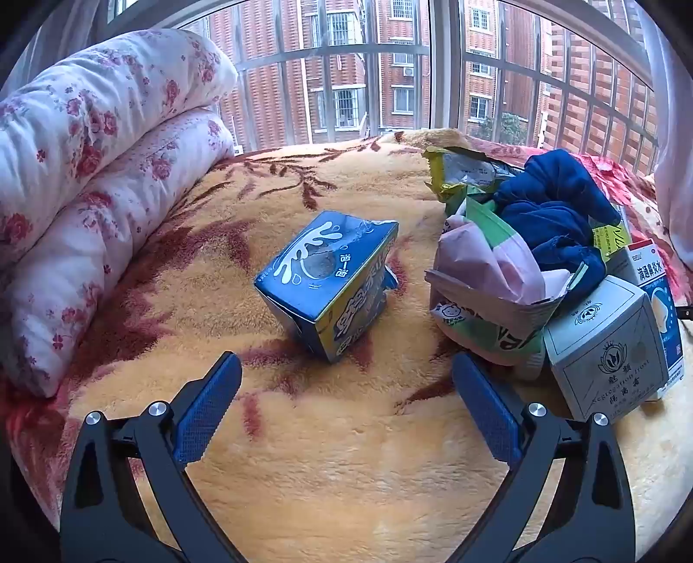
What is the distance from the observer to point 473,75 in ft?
1.48

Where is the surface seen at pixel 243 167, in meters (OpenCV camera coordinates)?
(-0.172, -0.185, 0.381)

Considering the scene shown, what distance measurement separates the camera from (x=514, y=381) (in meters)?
0.13

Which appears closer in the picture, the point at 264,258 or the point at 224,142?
the point at 264,258

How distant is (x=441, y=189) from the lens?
0.20m

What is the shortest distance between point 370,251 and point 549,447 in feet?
0.41

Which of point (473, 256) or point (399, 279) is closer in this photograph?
point (473, 256)

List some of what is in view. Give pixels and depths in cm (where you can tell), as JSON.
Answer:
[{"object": "grey box", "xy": [607, 351]}, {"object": "fleece blanket", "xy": [347, 477], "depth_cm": 9.3}, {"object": "rolled floral quilt", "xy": [87, 173]}, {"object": "crushed blue carton", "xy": [331, 282], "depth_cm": 13.5}, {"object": "dark blue cloth", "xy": [555, 217], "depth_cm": 11.8}, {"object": "yellow foil wrapper", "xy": [459, 173], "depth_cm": 20.4}]

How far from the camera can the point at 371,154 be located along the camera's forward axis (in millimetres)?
399

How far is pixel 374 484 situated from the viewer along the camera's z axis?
90 mm

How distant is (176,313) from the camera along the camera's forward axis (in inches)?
7.49

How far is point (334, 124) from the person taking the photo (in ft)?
1.93

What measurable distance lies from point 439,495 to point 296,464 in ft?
0.21

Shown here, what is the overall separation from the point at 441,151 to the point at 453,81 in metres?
0.36

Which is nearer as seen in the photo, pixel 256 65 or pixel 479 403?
pixel 479 403

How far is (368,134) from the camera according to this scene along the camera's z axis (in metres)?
0.60

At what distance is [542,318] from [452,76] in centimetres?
53.5

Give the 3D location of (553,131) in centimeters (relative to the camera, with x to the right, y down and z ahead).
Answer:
(57.6, -42.1, 49.1)
